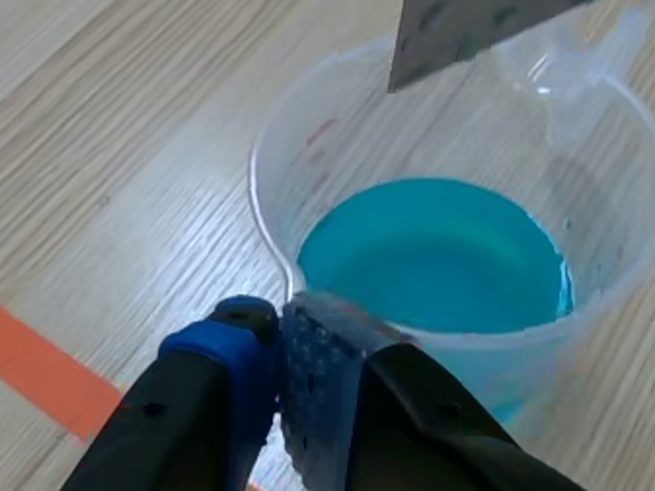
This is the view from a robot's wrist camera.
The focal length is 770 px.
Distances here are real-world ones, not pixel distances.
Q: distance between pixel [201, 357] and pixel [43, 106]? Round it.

25 centimeters

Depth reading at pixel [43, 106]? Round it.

32 centimeters

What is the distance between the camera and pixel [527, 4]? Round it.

17 centimeters

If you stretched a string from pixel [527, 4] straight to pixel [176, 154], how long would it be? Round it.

16 centimeters

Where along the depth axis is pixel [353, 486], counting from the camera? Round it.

10 centimeters

